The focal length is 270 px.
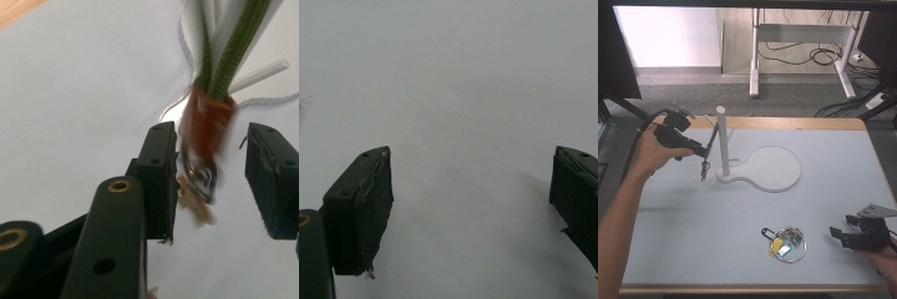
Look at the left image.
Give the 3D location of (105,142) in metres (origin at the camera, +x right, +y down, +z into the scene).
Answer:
(-0.039, -0.006, 0.259)

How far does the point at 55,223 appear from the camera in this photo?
0.240 metres

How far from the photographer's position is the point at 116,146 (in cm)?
25.8

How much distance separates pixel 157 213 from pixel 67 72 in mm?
229

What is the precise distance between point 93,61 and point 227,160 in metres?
0.164

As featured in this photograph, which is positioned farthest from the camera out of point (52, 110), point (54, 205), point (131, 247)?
point (52, 110)

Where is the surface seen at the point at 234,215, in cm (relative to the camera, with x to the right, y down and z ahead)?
(8.0, 6.1, 24.3)

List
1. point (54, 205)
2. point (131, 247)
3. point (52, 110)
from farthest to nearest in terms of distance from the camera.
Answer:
1. point (52, 110)
2. point (54, 205)
3. point (131, 247)

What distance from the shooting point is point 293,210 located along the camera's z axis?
74 mm

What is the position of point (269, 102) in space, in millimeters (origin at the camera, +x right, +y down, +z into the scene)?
(127, -50, 270)

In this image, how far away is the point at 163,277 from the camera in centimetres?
23.0

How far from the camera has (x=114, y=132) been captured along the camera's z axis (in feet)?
0.857

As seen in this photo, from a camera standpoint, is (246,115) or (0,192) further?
(246,115)

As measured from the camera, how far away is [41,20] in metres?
0.289

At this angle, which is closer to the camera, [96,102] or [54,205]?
[54,205]

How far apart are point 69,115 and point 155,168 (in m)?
0.204

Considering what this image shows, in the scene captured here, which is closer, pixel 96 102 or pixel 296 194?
pixel 296 194

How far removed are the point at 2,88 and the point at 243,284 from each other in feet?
0.915

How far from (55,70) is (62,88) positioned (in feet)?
0.069

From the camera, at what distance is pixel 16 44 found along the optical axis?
28.2 cm

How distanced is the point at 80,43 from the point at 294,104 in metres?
0.232

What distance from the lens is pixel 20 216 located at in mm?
241

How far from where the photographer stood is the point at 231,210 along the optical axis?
244 millimetres
